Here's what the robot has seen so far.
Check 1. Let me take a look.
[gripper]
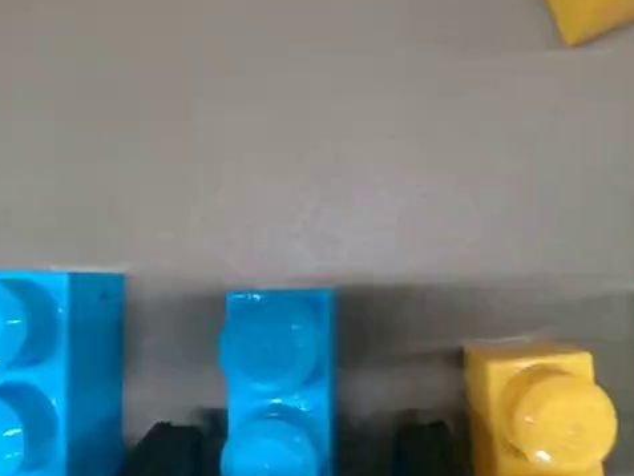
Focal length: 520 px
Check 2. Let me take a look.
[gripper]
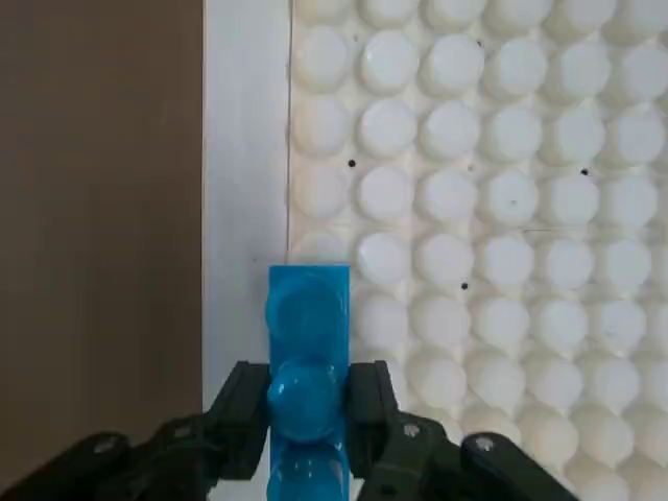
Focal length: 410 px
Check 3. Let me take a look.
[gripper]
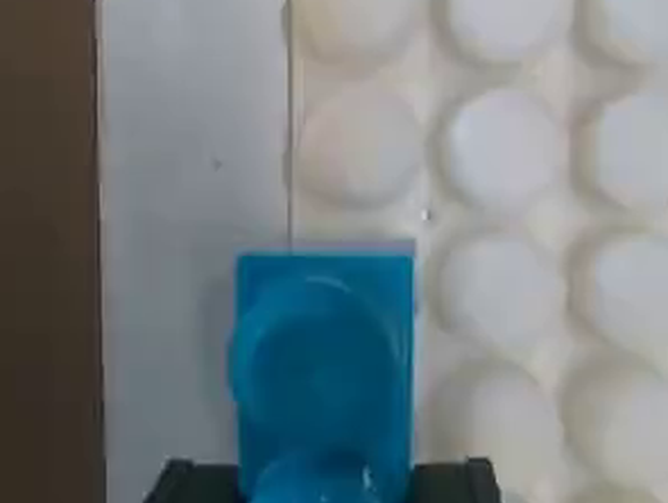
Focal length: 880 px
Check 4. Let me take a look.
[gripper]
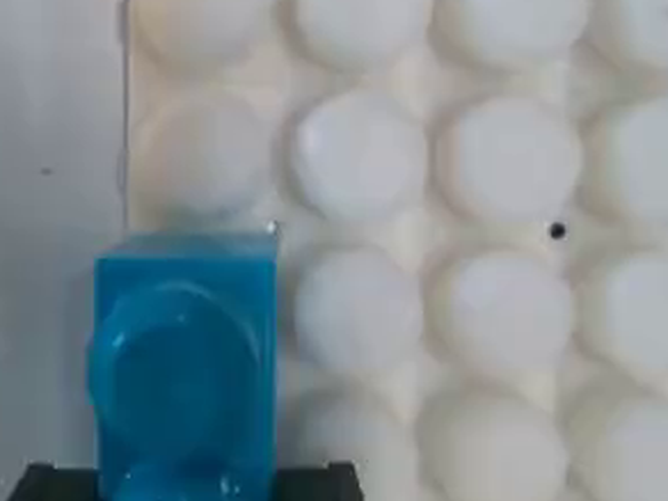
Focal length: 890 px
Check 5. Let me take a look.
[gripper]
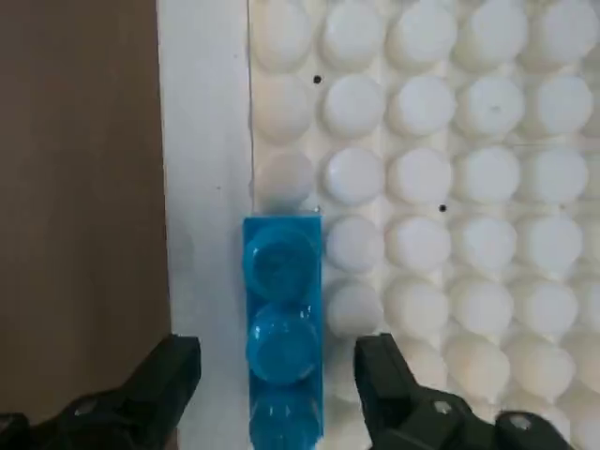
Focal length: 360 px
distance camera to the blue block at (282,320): 13.0 centimeters
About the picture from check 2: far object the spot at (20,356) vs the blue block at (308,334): The spot at (20,356)
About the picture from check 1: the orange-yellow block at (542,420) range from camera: 12.9 centimeters
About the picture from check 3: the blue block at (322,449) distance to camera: 12.9 centimeters
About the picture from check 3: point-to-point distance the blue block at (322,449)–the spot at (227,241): 9.0 centimeters
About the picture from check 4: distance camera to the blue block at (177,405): 12.5 centimeters
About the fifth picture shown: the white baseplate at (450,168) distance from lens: 16.4 centimeters
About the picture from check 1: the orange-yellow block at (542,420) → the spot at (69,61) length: 20.6 centimeters
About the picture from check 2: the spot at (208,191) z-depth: 21.0 centimeters
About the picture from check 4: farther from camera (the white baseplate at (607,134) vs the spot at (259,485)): The white baseplate at (607,134)
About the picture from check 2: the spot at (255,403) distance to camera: 11.4 centimeters
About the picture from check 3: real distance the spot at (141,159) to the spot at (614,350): 11.8 centimeters
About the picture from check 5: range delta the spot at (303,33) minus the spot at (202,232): -2.8 centimeters
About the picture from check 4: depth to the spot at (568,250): 19.1 centimeters
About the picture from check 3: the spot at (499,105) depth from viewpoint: 18.3 centimeters
